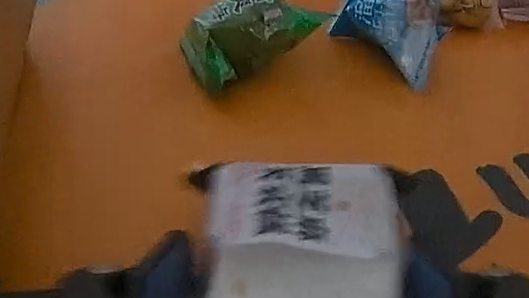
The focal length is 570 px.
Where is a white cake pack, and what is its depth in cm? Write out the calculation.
Location: (305, 290)
Opposite edges: (214, 261), (403, 272)
Apparent size = sqrt((403 - 214)^2 + (272 - 261)^2) = 189 px
Real size: about 4.6 cm
Depth = focal length * real size / apparent size = 570 * 4.6 / 189 = 13.9 cm
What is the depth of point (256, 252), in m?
0.13
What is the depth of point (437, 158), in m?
0.21
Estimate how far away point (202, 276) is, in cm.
13.1
